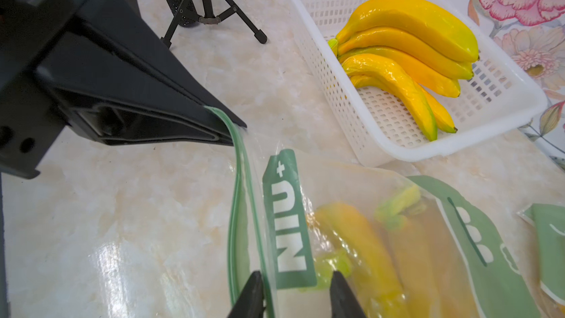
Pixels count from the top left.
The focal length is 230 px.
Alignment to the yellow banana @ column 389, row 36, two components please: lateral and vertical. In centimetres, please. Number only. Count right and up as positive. 13.1, 8.8
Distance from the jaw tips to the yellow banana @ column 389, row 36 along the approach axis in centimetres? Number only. 31.8
